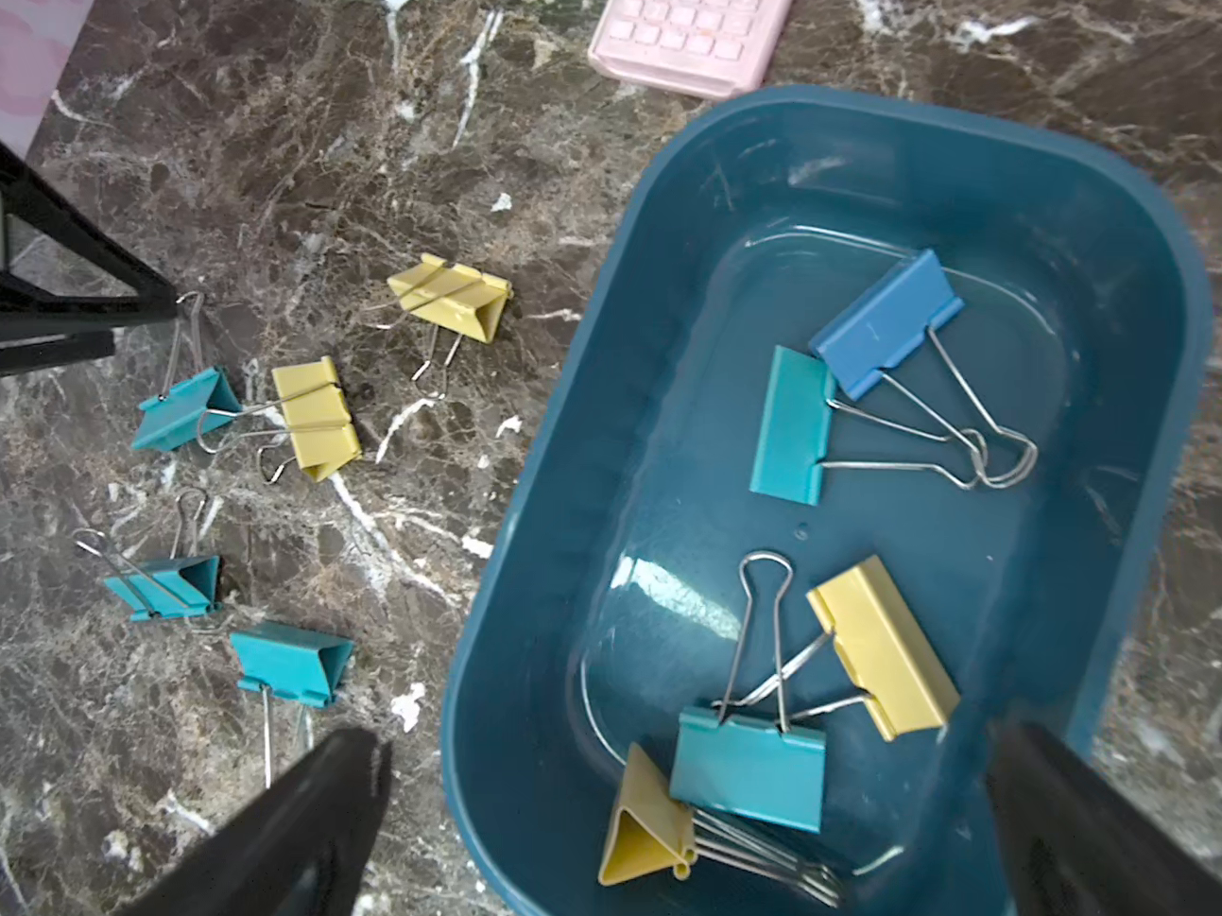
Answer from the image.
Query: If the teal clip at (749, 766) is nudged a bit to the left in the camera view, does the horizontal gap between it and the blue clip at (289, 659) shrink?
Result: yes
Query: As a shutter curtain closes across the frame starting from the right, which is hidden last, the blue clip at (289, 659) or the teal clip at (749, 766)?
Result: the blue clip
